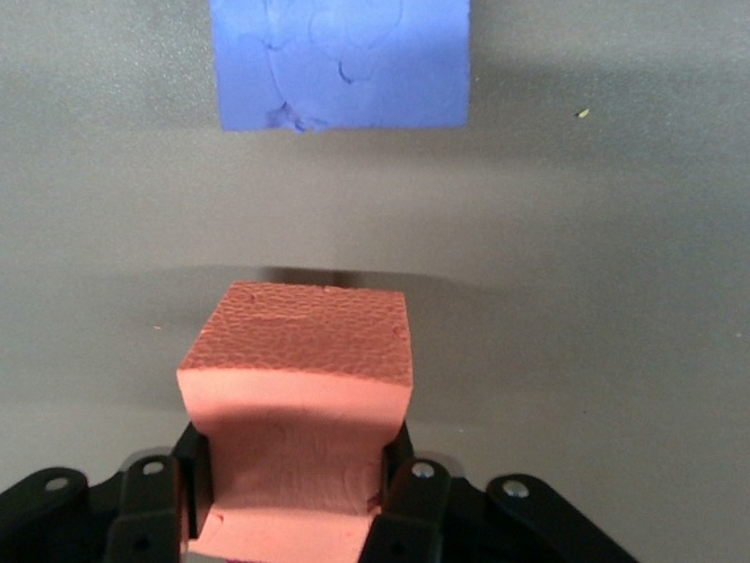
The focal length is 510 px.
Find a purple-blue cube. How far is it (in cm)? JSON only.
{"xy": [341, 28], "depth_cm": 11.8}
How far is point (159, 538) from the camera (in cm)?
8.6
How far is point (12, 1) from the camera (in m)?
0.174
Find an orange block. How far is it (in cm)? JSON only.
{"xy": [299, 346], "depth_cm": 13.8}
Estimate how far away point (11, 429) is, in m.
0.233
